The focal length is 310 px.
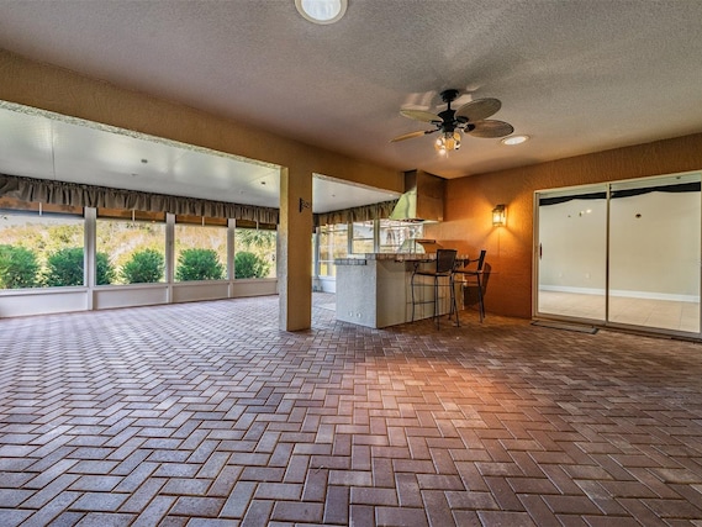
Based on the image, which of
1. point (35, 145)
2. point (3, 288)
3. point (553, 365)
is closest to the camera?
point (553, 365)

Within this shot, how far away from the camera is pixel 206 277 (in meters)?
7.68

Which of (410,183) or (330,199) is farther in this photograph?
(330,199)

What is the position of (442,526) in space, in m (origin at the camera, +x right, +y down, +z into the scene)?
(0.34, 0.99, 1.19)

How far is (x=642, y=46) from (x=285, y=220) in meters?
3.67

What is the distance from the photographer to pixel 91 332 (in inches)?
167

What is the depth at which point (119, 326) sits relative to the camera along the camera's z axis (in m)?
4.64

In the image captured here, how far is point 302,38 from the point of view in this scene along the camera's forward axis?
7.21ft

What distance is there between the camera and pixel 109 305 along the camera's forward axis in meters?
6.27

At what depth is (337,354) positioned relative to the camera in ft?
10.8

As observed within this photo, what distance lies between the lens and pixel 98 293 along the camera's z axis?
6135 mm

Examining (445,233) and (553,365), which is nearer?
(553,365)

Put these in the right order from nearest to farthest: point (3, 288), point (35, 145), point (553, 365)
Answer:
point (553, 365) < point (35, 145) < point (3, 288)

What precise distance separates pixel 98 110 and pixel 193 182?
10.5 feet

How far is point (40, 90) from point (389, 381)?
12.0 ft

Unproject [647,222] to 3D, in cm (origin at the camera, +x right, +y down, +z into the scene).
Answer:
(566, -78, 613)

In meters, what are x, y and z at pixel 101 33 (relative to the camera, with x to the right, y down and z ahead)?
(-1.74, -1.59, 2.15)

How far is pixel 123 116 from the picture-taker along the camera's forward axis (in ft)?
9.39

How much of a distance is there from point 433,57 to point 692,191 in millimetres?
4464

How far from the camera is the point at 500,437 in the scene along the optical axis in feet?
5.95

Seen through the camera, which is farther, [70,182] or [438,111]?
[70,182]

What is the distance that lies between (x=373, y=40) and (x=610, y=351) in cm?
394

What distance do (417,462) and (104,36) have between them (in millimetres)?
3372
